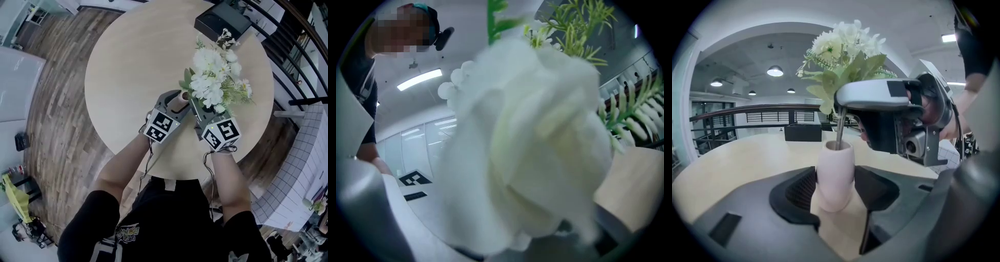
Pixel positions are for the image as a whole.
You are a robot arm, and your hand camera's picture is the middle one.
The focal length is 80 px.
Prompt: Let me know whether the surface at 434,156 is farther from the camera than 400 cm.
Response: no

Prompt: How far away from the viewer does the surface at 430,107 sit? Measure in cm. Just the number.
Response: 208.1

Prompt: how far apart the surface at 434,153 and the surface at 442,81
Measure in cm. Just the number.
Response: 232.7

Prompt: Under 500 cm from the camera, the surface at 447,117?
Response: yes

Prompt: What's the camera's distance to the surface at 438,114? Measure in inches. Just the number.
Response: 83.1

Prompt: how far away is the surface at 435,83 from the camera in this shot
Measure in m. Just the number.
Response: 1.881

